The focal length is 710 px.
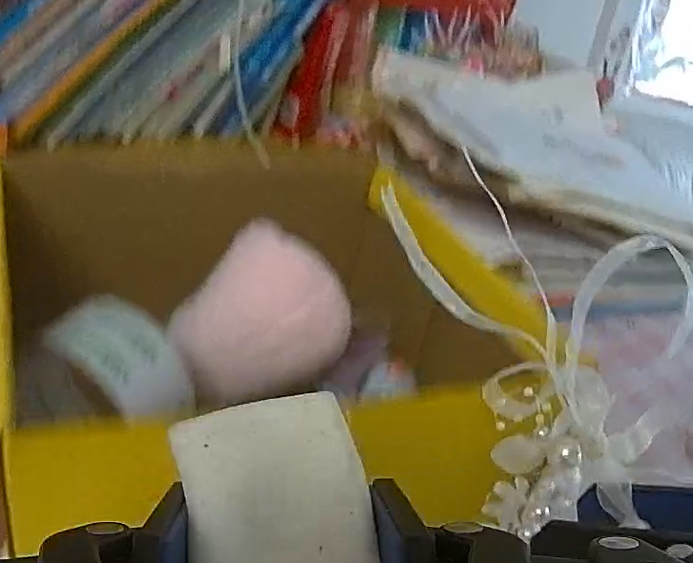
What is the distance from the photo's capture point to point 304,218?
44.5 centimetres

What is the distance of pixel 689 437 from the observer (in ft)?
1.593

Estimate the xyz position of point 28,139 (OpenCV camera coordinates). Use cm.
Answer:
(-26.7, -12.3, 55.4)

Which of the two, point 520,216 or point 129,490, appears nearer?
point 129,490

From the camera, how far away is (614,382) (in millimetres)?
526

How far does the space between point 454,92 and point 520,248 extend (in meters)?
0.213

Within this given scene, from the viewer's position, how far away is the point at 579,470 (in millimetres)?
208

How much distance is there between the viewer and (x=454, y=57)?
710 millimetres

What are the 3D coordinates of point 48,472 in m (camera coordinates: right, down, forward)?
(-0.091, 0.058, 0.199)

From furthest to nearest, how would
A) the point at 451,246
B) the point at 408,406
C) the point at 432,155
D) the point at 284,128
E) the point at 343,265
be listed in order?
the point at 284,128, the point at 432,155, the point at 343,265, the point at 451,246, the point at 408,406

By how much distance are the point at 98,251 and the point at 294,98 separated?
0.339 metres

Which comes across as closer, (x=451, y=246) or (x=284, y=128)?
(x=451, y=246)

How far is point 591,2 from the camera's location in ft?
2.340

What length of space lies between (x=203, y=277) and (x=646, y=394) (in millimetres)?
347

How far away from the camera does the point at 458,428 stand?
0.271 metres

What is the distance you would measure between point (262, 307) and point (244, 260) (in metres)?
0.028

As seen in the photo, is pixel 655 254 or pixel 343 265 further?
pixel 655 254

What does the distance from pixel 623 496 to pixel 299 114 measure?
55.3cm

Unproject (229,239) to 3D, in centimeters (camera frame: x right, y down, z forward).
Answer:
(-7.1, -2.6, 42.8)

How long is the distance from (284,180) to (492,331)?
0.520 ft

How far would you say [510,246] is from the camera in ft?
1.765

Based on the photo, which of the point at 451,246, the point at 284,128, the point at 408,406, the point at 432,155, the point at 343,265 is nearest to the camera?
the point at 408,406

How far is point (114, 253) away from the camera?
39.9 cm
